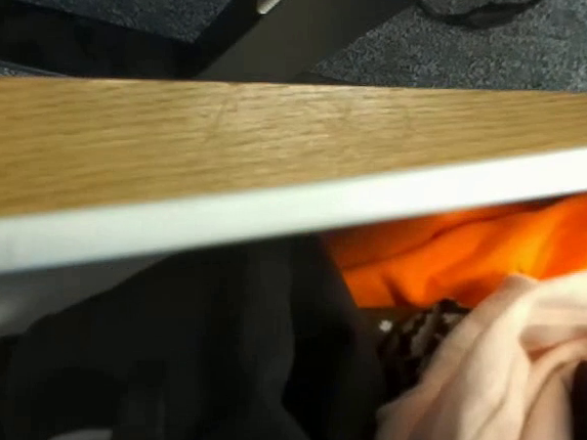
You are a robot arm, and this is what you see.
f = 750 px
From the viewpoint of this photo, point x=121, y=196 is 8.6in away.
Seen from the camera, of point x=500, y=411 and point x=229, y=159 the further one is point x=229, y=159.
The distance between the camera and point x=389, y=250 comes out to 9.7in.
The distance between the lens and point x=307, y=130 is 9.6in.
In this image, the depth of point x=187, y=14 is roughly 35.0in.
